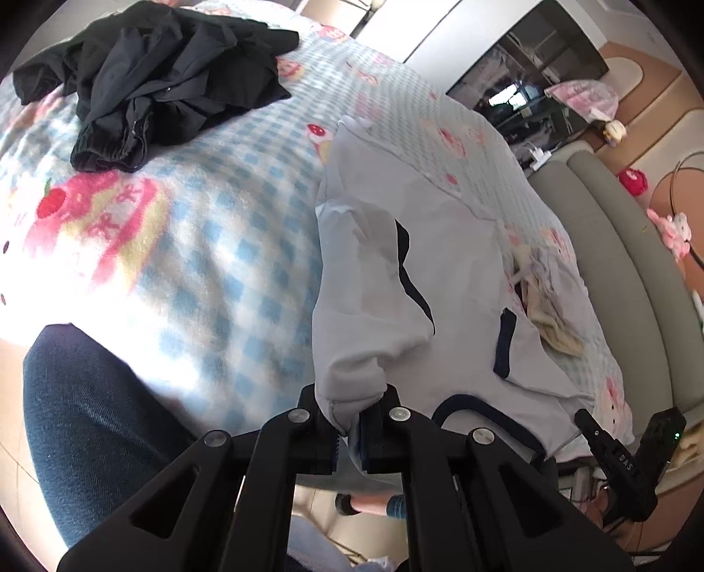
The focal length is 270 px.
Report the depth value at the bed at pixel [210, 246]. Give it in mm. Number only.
170
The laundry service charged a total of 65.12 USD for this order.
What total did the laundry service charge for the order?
The laundry service charged a total of 65.12 USD.
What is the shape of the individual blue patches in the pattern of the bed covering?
The individual blue patches are roughly square.
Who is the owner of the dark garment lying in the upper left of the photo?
The photo does not show who owns the dark garment, so I cannot tell.
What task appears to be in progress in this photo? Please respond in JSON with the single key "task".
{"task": "handling or folding a light-coloured garment on a bed"}
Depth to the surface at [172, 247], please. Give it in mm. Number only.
150
